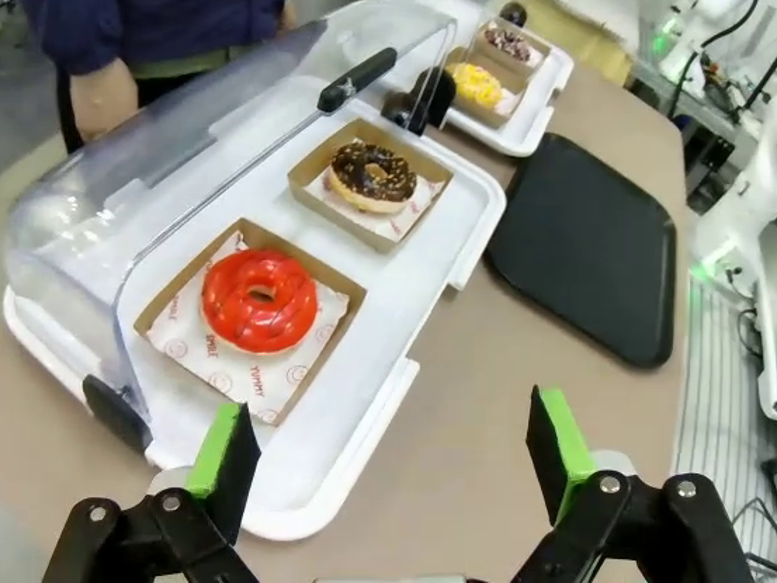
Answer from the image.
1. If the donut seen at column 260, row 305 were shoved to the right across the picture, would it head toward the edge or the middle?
the middle
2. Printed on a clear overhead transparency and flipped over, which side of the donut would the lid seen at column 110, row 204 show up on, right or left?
right
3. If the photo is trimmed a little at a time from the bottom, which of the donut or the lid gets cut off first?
the donut
